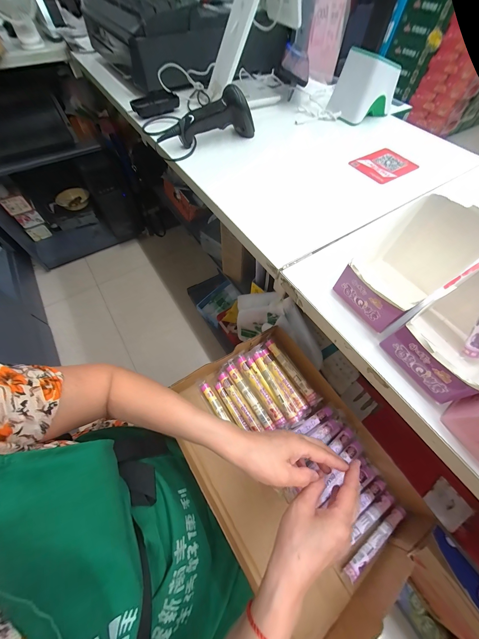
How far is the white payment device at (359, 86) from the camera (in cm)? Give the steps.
Endpoints: (379, 55), (351, 125)
Physical size ≈ 17.4 cm
Size in the image = √((379 − 351)² + (125 − 55)²) = 75 px
Focal length ≈ 230 px
Distance from the camera = focal length × physical size / size in the image = 230 × 17.4 / 75 = 53.4 cm
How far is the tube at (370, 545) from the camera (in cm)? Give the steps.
Endpoints: (401, 508), (347, 577)
Physical size ≈ 14.2 cm
Size in the image = √((401 − 347)² + (577 − 508)²) = 88 px
Distance from the camera = focal length × physical size / size in the image = 230 × 14.2 / 88 = 37.1 cm
